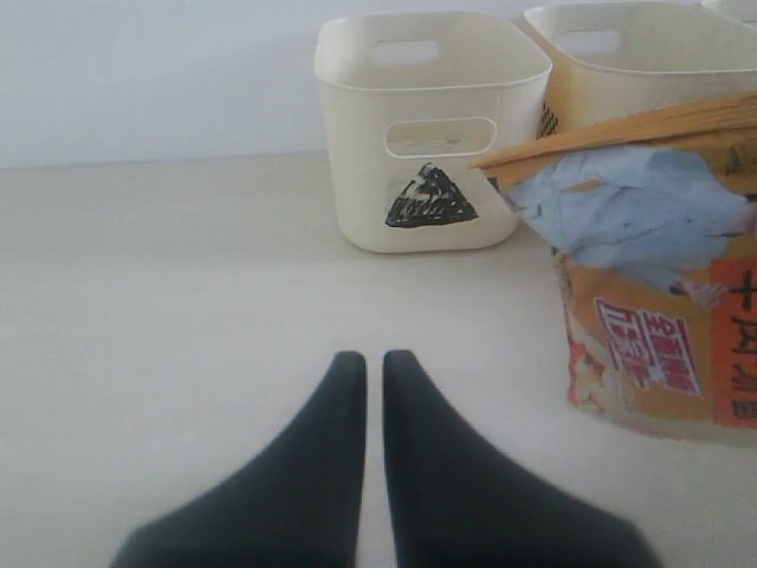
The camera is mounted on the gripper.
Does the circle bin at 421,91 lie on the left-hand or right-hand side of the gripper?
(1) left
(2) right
2
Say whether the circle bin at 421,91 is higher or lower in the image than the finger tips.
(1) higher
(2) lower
1
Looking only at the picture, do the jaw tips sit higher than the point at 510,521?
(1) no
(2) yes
2
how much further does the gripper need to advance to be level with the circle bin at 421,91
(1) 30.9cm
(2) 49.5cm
1
